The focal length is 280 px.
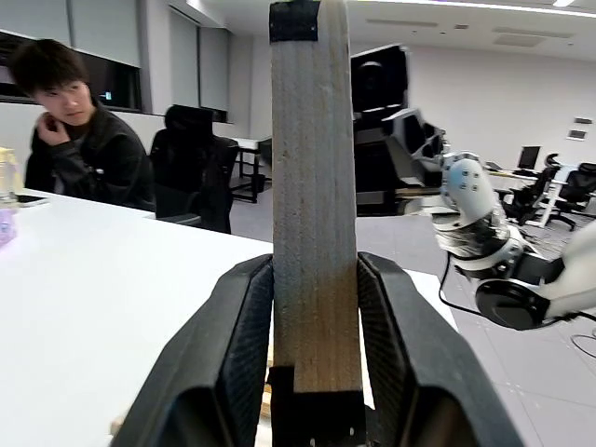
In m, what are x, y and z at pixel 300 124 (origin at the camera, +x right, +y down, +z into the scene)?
(-0.002, -0.040, 0.095)

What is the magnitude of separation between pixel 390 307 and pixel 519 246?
11.88 inches

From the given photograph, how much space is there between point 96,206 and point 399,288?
97.7 cm

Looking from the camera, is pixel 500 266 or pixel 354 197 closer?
pixel 354 197

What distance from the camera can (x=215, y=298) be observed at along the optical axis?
0.237ft

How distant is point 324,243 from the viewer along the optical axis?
0.091m

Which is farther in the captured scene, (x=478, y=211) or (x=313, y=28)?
(x=478, y=211)

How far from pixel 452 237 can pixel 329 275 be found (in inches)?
9.90

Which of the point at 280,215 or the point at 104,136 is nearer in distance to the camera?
the point at 280,215

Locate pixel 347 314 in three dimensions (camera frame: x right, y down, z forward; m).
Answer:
(0.013, 0.023, 0.090)

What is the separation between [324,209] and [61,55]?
123.2cm

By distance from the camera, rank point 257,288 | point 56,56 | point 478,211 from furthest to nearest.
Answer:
point 56,56, point 478,211, point 257,288

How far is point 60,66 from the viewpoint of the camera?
86.6 centimetres

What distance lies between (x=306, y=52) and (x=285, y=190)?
0.162 feet

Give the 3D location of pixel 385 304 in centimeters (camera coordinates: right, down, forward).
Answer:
(1.9, 1.5, 6.8)

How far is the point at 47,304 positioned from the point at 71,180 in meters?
0.807

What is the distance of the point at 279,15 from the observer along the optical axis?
0.099 m

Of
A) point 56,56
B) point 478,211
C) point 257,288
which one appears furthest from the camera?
point 56,56

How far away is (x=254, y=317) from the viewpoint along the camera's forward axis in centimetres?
7.2

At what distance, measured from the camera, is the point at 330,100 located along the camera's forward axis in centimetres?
9.7

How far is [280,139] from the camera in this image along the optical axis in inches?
3.75

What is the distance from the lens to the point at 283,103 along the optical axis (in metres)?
0.096

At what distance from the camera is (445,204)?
0.907 feet
